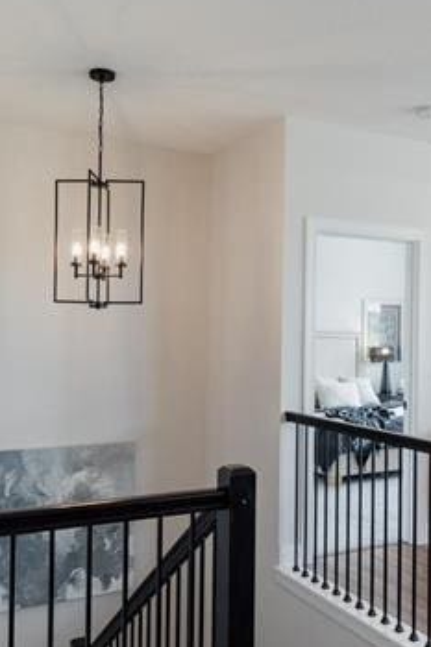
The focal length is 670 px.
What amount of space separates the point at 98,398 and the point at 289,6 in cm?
309

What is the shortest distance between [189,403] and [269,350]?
109cm

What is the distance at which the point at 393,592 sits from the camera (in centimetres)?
401

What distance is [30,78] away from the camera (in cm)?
394

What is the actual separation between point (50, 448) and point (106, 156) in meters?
2.23

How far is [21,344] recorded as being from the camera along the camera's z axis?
4.80 m

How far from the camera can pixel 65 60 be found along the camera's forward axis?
3649 millimetres

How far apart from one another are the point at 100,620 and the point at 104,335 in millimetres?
2151

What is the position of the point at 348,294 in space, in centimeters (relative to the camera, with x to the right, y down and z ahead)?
(99, -21, 496)

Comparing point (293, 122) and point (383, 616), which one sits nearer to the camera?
point (383, 616)

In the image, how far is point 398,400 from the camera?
4998 mm

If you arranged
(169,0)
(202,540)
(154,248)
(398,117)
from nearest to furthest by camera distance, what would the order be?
(202,540)
(169,0)
(398,117)
(154,248)

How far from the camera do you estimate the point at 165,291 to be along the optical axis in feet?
17.3

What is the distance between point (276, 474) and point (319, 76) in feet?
8.10

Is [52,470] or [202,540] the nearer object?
[202,540]

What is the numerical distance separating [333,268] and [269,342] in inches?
32.9

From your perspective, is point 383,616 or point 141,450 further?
point 141,450

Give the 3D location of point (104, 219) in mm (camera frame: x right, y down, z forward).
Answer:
(-821, -775, 5032)

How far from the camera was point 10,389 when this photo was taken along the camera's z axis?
4.75m

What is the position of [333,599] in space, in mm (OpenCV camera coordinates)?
(672, 1565, 3763)

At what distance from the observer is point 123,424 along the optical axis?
5120mm

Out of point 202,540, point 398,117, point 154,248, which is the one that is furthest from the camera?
point 154,248

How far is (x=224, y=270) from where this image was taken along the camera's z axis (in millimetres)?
5138
